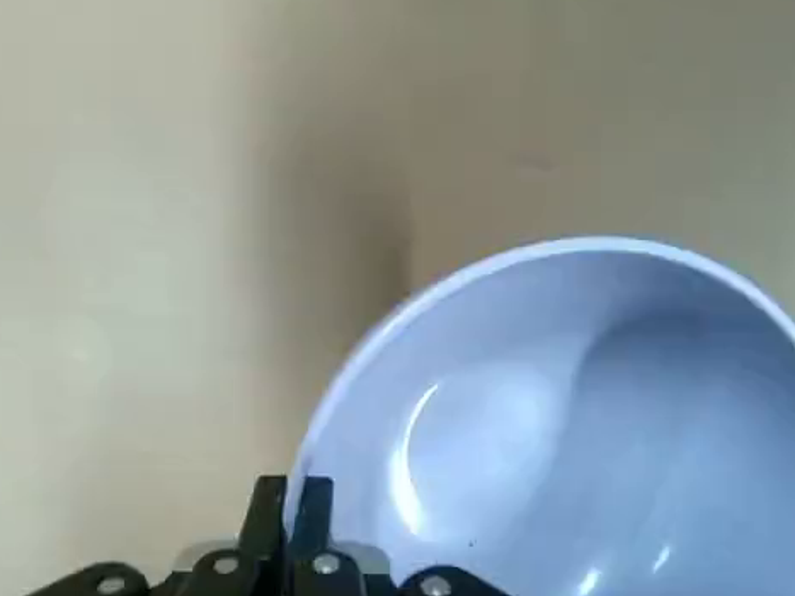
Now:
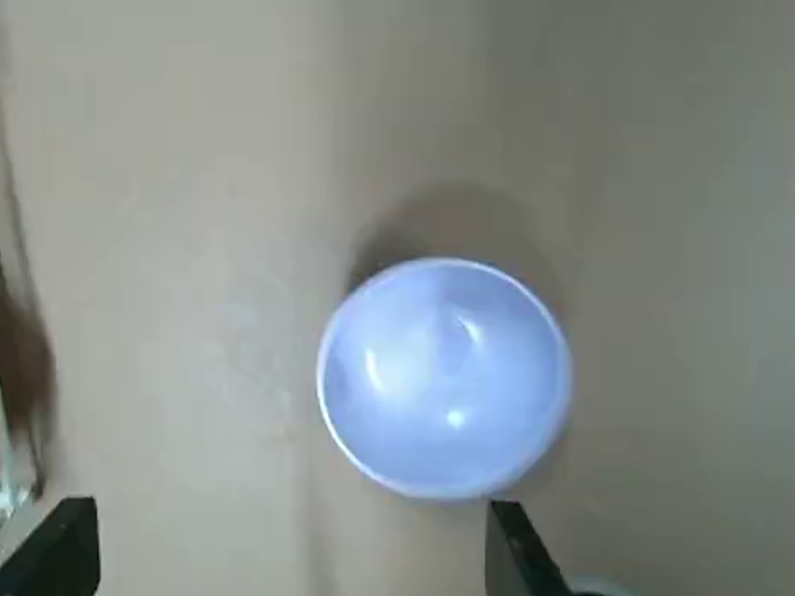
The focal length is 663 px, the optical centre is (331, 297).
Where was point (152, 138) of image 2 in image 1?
out of view
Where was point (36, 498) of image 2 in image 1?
out of view
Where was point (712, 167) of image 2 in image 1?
[354, 169]
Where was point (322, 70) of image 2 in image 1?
out of view
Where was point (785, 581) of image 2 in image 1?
out of view
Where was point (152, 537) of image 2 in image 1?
out of view
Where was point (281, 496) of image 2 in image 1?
out of view
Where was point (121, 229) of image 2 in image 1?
out of view
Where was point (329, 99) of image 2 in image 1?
out of view
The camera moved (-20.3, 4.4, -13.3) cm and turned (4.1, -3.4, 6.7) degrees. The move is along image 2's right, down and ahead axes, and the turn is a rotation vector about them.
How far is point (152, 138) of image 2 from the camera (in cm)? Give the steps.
In image 1: out of view, so can't triangulate
Depth by eye ≈ 39.6 cm
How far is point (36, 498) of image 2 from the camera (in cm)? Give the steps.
In image 1: out of view, so can't triangulate
Depth by eye ≈ 45.0 cm
